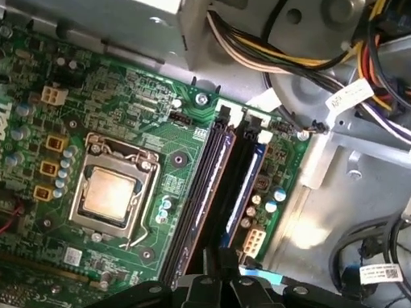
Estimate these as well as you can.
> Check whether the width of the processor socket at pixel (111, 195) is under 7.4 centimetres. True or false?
true
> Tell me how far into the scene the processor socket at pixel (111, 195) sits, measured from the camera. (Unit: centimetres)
about 21.9 centimetres
